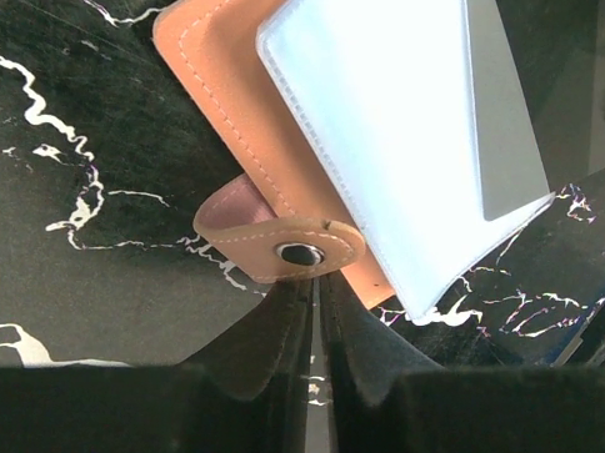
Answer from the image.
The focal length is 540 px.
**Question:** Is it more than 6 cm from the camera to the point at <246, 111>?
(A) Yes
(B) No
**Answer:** A

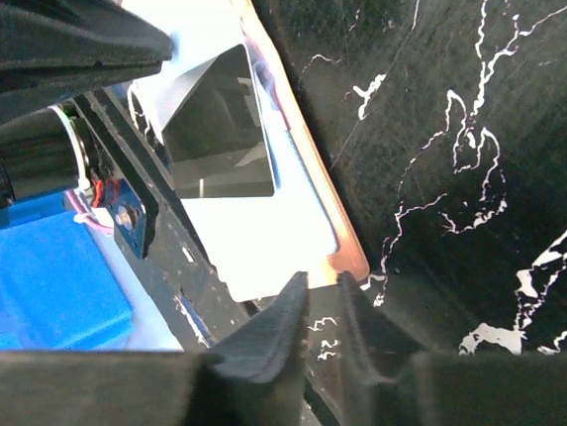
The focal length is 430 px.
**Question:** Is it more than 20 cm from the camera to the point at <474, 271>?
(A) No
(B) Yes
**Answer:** A

